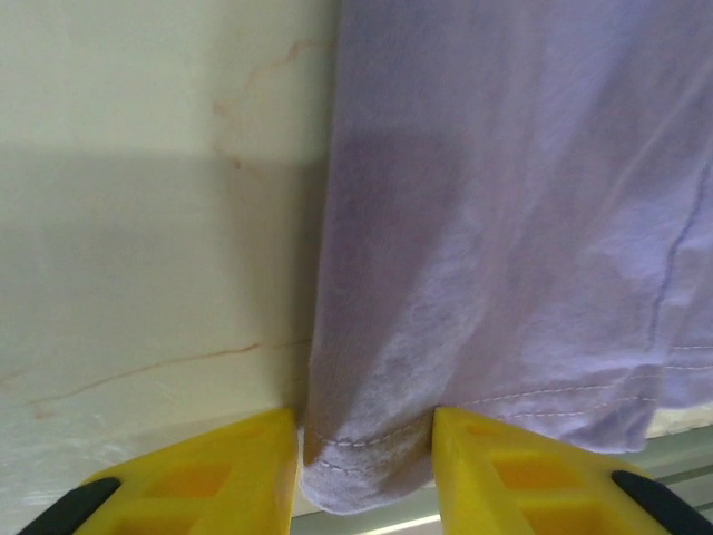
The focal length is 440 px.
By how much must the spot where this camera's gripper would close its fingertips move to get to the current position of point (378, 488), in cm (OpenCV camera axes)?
(0.3, 1.5, 0.4)

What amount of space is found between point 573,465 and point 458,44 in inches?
2.55

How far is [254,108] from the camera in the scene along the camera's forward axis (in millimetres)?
62

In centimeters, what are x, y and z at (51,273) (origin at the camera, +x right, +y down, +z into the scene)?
(-4.5, 0.1, 6.4)

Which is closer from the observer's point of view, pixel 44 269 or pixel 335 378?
pixel 44 269

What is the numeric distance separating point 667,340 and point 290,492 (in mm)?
101

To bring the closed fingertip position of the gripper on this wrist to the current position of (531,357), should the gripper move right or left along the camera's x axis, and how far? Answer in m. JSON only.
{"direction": "right", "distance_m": 0.039}

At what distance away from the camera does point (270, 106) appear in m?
0.062

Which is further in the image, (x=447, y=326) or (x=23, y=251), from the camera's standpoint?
(x=447, y=326)

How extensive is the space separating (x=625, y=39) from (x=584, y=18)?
0.034 ft

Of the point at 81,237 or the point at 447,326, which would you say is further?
the point at 447,326

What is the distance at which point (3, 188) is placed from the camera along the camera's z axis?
0.187ft

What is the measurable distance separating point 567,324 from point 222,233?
3.07 inches

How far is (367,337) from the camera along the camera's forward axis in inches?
3.20

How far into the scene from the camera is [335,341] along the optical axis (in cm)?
8.1

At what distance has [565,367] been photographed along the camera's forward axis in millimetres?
106

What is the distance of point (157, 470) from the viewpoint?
0.066 meters

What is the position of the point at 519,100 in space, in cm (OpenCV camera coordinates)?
(2.7, -2.7, 7.1)

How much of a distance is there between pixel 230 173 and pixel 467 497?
0.200ft

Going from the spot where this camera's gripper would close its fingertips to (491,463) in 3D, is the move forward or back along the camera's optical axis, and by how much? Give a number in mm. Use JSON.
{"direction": "back", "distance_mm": 25}

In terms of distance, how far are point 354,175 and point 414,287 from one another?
24 millimetres

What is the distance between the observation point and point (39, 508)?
84mm

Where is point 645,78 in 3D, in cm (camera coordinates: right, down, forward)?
(5.2, -3.4, 7.8)

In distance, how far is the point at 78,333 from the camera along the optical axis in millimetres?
70

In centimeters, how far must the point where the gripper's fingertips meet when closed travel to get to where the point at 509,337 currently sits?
3.8
